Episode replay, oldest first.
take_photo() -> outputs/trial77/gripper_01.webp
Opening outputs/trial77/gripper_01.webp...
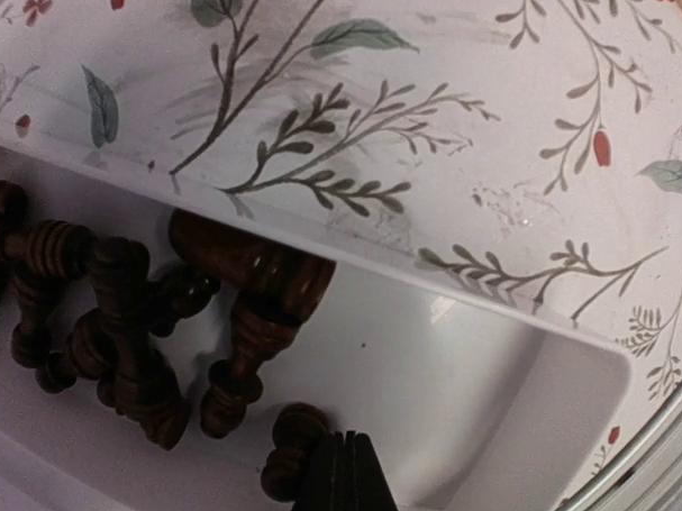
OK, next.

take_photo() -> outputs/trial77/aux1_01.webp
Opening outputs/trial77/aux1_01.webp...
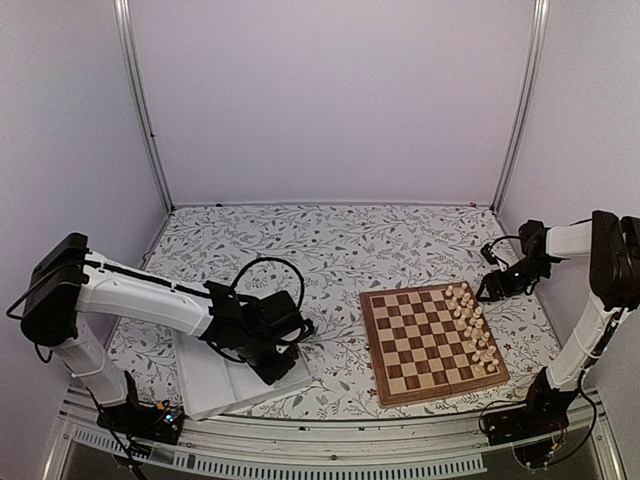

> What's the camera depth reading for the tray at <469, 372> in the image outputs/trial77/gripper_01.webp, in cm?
Approximately 10.0 cm
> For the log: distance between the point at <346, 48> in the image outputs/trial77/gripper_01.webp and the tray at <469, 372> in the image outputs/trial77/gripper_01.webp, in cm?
Approximately 9.2 cm
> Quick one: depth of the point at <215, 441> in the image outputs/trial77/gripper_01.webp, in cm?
Approximately 10.2 cm
